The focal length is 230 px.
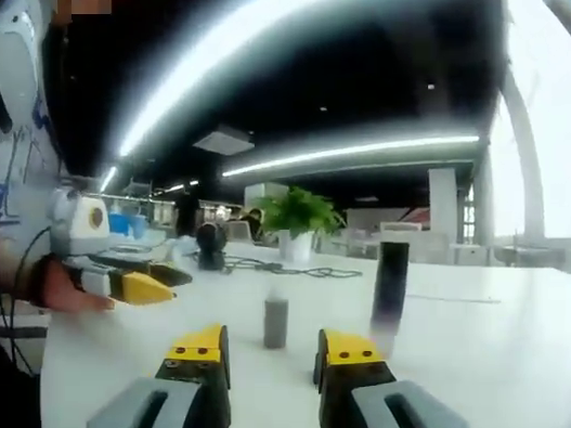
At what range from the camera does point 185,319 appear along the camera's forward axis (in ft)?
0.86

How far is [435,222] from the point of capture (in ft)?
13.95

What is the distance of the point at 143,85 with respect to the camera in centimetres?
220.9

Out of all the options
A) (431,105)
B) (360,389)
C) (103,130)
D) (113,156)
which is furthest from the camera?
(113,156)

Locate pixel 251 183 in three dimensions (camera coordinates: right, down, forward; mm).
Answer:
(-768, -698, 5210)

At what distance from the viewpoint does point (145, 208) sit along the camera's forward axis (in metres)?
4.57

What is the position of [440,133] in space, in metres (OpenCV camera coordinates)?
(2.609, -1.367, 3.059)

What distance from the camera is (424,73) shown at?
191.1 centimetres

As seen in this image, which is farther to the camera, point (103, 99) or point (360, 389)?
point (103, 99)

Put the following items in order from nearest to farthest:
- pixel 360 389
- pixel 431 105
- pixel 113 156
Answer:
pixel 360 389, pixel 431 105, pixel 113 156

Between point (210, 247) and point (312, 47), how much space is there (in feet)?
7.39

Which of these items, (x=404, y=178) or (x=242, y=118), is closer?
(x=242, y=118)

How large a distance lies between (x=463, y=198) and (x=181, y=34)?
19.070 ft

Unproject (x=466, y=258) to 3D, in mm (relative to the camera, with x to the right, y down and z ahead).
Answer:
(2187, 519, 2100)

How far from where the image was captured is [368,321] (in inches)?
11.61

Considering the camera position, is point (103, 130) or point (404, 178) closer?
point (103, 130)

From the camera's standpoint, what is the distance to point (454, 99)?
7.144 feet

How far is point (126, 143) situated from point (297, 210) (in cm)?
440.2

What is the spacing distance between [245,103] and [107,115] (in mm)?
2321

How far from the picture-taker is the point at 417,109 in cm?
265.9

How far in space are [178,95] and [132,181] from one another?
115.50 inches

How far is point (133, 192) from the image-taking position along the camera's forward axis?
14.573 ft

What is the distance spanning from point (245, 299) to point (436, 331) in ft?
1.04
